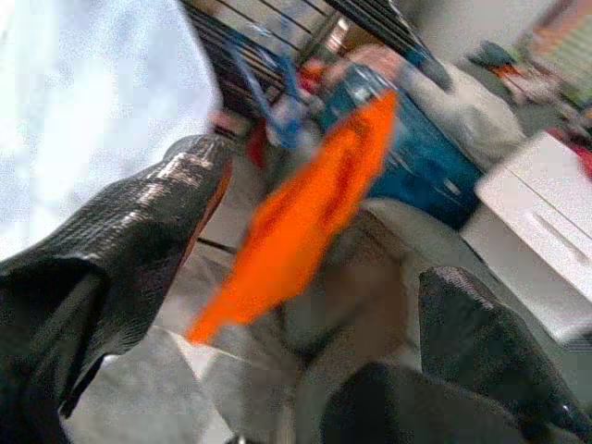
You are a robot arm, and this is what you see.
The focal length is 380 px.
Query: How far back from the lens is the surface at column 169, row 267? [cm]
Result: Maybe 6.4 centimetres.
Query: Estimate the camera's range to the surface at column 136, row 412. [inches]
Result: Somewhere near 29.9 inches.
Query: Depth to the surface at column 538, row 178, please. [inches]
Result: About 31.4 inches from the camera.
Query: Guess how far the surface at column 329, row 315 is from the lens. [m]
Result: Roughly 0.868 metres from the viewpoint.
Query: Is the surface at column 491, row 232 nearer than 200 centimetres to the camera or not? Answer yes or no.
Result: yes
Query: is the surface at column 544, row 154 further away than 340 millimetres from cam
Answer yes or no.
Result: yes
